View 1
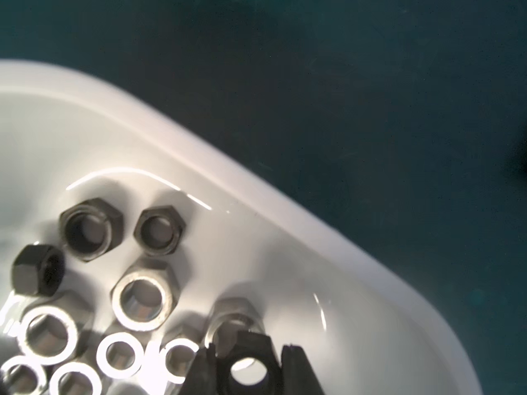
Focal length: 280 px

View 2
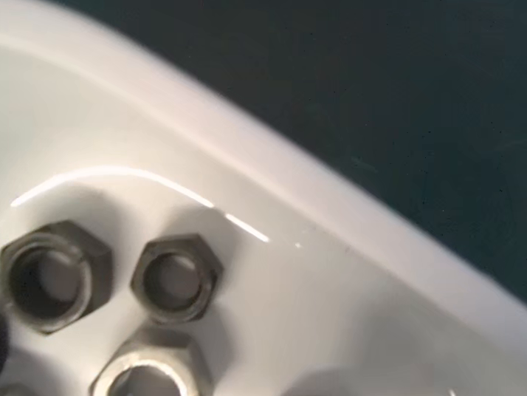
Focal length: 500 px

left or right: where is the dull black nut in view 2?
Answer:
Left
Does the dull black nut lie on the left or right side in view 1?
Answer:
Left
